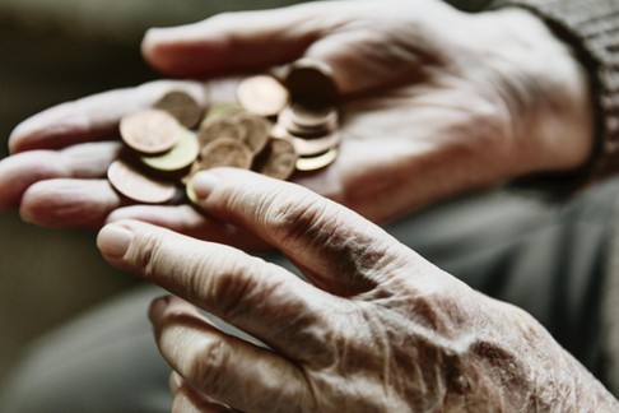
Operator: What's the end-to-end length of the copper coin seen at x=139, y=185?
Robot: 0.02 meters
